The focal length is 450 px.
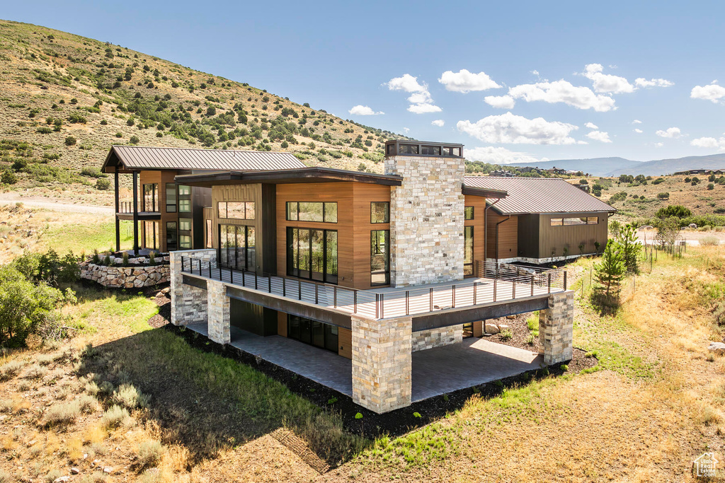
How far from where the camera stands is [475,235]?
1720 cm

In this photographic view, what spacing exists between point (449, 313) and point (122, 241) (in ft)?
82.3

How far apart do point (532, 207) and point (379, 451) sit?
17.3 metres

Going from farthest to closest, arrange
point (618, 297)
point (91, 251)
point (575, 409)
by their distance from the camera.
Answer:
point (91, 251) → point (618, 297) → point (575, 409)

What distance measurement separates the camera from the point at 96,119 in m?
50.5

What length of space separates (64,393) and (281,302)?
20.8 feet

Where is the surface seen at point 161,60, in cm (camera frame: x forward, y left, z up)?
(7719, 3449, 3104)

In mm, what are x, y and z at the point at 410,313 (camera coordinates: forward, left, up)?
(11297, -1198, -1810)

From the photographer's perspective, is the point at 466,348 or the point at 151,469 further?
the point at 466,348

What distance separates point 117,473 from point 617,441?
10.7 m

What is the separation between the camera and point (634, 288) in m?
19.6

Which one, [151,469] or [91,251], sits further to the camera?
[91,251]

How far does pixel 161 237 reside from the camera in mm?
24531

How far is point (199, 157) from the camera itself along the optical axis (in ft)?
82.1

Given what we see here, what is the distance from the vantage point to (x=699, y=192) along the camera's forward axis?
5344 cm

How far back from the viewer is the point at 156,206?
24.6 metres

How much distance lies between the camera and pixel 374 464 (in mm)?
9031

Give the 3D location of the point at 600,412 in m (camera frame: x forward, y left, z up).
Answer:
(11.22, -5.93, -4.26)

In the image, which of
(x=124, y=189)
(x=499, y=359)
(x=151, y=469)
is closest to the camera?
(x=151, y=469)

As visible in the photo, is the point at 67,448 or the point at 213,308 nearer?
the point at 67,448

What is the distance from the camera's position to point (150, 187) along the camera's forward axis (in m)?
24.9

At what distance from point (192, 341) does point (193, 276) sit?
8.74ft

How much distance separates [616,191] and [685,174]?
13.4 meters
